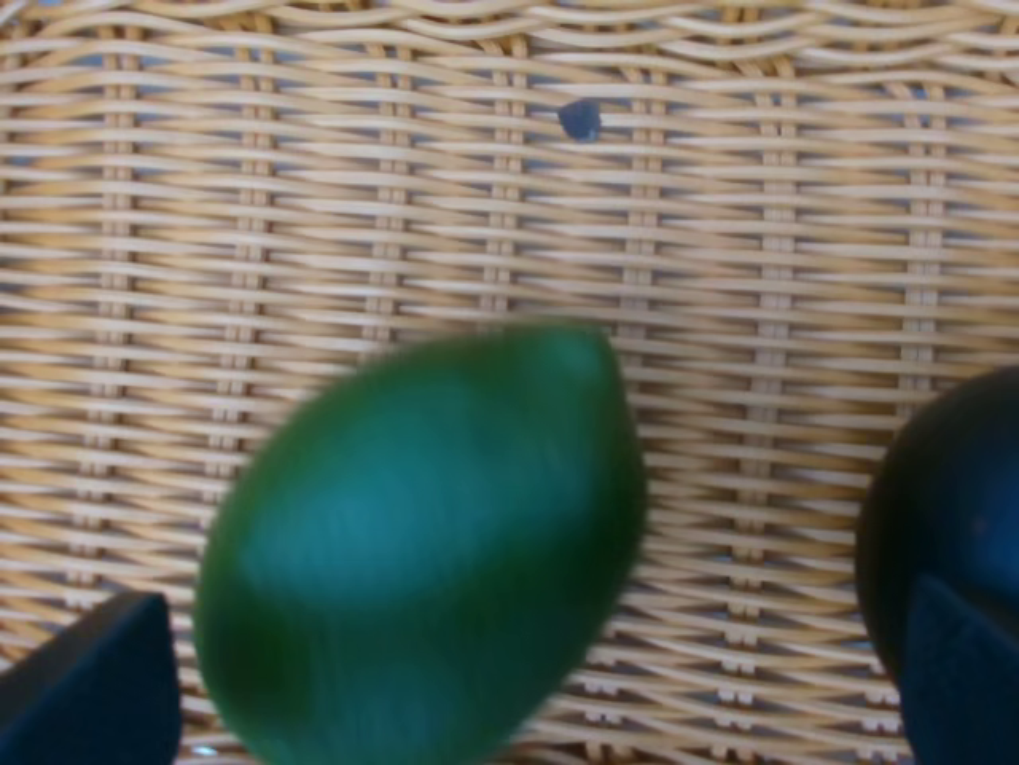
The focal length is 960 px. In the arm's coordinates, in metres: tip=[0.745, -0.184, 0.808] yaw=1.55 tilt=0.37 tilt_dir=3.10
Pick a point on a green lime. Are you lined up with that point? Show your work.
Green lime: pixel (422, 542)
Spot straight below the gripper: (541, 614)
Gap right in the image ≈ -0.016 m
Gap up in the image ≈ 0.011 m
Image right, in the arm's axes = (cos(yaw), sin(yaw)) = (cos(1.55), sin(1.55)) = (0.021, 1.000)
Image up, in the arm's axes = (-sin(yaw), cos(yaw)) = (-1.000, 0.021)
Move = gap right * image right + gap up * image up = -0.016 * (0.021, 1.000) + 0.011 * (-1.000, 0.021) = (-0.011, -0.016) m
New position = tip + move = (0.745, -0.184) + (-0.011, -0.016) = (0.734, -0.200) m
Distance to move = sqrt((-0.011)^2 + (-0.016)^2) = 0.019 m
Lined up (within 0.02 m)? 0.019 < 0.02, so yes
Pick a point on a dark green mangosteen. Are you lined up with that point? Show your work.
Dark green mangosteen: pixel (943, 526)
Spot straight below the gripper: (541, 614)
Gap right in the image ≈ 0.054 m
Gap up in the image ≈ 0.012 m
Image right, in the arm's axes = (cos(yaw), sin(yaw)) = (cos(1.55), sin(1.55)) = (0.021, 1.000)
Image up, in the arm's axes = (-sin(yaw), cos(yaw)) = (-1.000, 0.021)
Move = gap right * image right + gap up * image up = 0.054 * (0.021, 1.000) + 0.012 * (-1.000, 0.021) = (-0.011, 0.054) m
New position = tip + move = (0.745, -0.184) + (-0.011, 0.054) = (0.734, -0.130) m
Distance to move = sqrt((-0.011)^2 + 0.054^2) = 0.055 m
Lined up (within 0.02 m)? 0.055 >= 0.02, so no
